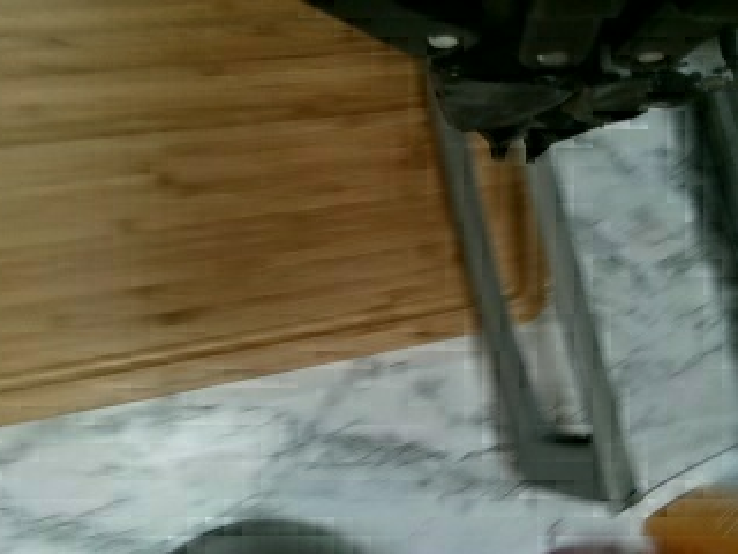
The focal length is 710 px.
Give me the range from the camera to the point at (19, 405). Answer in cm. A rough figure will do. Just the number.
34
the camera and the point at (206, 220) less than 19 cm apart? Reply YES or NO.
NO
Need depth of the point at (337, 190) from the camera. Answer in cm. A rough figure will do. Just the number.
39
Between the point at (679, 338) and the point at (77, 448), which is nearer the lens?
point at (77, 448)
Estimate the camera's range to the point at (545, 238). Answer in cm. A rough figure will do. Just the number.
39
Give me the depth of the point at (547, 328). Answer in cm. A rough figure will do. Just the number.
43
Please estimate how far the point at (19, 405) lies from the point at (679, 338). Answer in cm. A rough figure will do. Just the number.
38
How far is the point at (545, 238) away from the point at (206, 220)? Answer in cm. A rough figure will do. Just the number.
18
